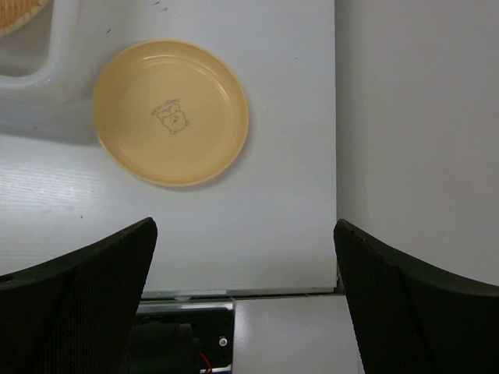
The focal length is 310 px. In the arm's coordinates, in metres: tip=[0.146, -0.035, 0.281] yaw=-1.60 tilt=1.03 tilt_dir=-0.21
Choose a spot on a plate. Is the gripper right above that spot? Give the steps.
Plate: at (172, 113)
Going straight down, the gripper lands at: (194, 224)
Error right in the image ~ -0.033 m
Error up in the image ~ 0.150 m
Image right, in the arm's axes = (cos(yaw), sin(yaw)) = (cos(-1.60), sin(-1.60)) = (-0.029, -1.000)
Image up, in the arm's axes = (-sin(yaw), cos(yaw)) = (1.000, -0.029)
Move = error right * image right + error up * image up = -0.033 * (-0.029, -1.000) + 0.150 * (1.000, -0.029) = (0.151, 0.029) m
Goal = tip + move = (0.146, -0.035) + (0.151, 0.029) = (0.297, -0.006) m
Length of the move = sqrt(0.151**2 + 0.029**2) = 0.154 m
Lined up (within 0.02 m)? 0.154 >= 0.02, so no
